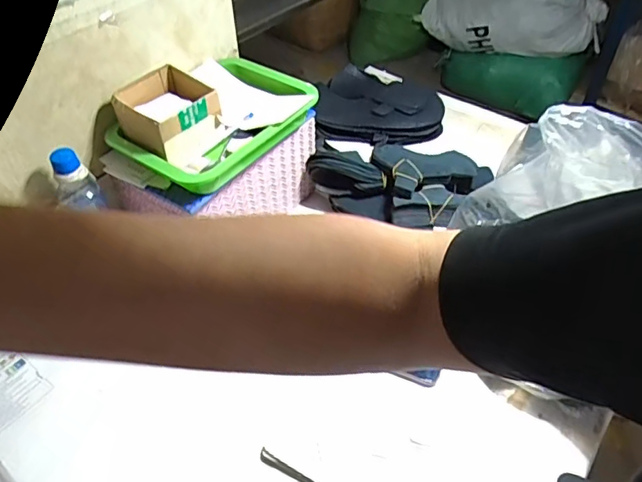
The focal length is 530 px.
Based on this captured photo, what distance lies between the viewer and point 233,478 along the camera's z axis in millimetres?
627

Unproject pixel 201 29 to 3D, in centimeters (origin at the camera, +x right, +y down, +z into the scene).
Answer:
(-18.0, -31.8, 80.2)

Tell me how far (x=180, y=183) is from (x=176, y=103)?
151mm

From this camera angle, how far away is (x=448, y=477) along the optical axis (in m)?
0.616

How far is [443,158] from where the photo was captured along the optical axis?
85.8 centimetres

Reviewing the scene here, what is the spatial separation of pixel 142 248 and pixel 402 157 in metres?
0.664

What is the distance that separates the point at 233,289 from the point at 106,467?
497mm

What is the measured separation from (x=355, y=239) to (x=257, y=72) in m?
0.644

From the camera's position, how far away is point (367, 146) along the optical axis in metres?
1.080

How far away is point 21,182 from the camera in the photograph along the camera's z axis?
66.9cm

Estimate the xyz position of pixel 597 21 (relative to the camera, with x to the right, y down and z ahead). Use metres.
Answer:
(1.098, -0.870, 2.116)

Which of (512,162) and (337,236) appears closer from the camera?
(337,236)

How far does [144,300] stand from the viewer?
0.685 feet

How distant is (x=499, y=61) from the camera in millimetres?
2589

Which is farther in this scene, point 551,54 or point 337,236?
point 551,54

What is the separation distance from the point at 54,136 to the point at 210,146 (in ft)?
0.653

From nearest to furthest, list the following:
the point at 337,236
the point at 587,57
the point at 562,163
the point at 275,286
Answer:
the point at 275,286 < the point at 337,236 < the point at 562,163 < the point at 587,57

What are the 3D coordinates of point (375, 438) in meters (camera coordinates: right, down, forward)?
(0.063, 0.230, 0.621)

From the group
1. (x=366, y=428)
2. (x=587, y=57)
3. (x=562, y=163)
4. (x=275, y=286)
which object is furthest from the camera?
(x=587, y=57)

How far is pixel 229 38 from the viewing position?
0.862 m

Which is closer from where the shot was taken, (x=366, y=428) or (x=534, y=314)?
(x=534, y=314)

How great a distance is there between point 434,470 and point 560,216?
46.3 centimetres

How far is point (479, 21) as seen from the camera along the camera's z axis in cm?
253.6
